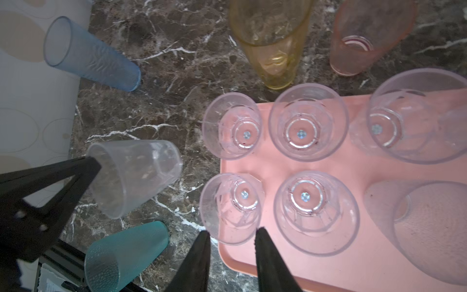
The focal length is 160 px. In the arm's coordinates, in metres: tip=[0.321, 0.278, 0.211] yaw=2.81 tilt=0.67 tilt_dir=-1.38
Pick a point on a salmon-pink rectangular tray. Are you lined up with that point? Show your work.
Salmon-pink rectangular tray: at (370, 268)
Spot straight below the gripper: (274, 187)
Offset right in the picture ~ 0.128 m
Offset up in the picture ~ -0.098 m
Picture right, in the arm's axes = (cos(yaw), sin(yaw)) = (cos(2.81), sin(2.81)) = (-0.946, 0.326)
Picture up, in the arm's axes = (-sin(yaw), cos(yaw)) = (-0.326, -0.946)
Move = offset right * picture right + offset up * picture up = 0.128 * (-0.946, 0.326) + (-0.098) * (-0.326, -0.946) = (-0.089, 0.134) m
Target = tip + move = (0.321, 0.278) + (-0.089, 0.134) = (0.232, 0.412) m
Length of the move = sqrt((-0.089)**2 + 0.134**2) = 0.161 m
Lined up (within 0.02 m)? 0.161 >= 0.02, so no
